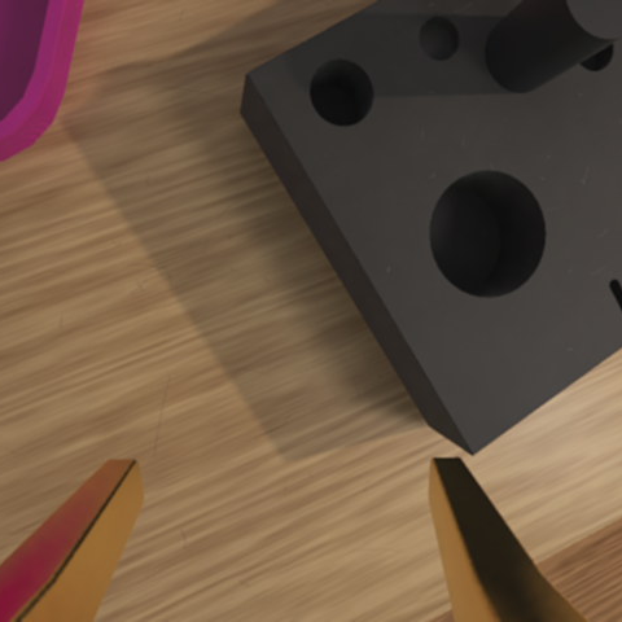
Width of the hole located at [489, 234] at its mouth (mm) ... 45 mm
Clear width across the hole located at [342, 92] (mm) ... 22 mm
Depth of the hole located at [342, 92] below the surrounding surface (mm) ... 24 mm
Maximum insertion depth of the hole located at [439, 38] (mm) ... 5 mm
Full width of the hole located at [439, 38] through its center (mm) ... 15 mm
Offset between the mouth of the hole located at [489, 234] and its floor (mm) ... 33 mm
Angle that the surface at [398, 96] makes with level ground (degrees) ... 0 degrees
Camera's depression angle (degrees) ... 80 degrees
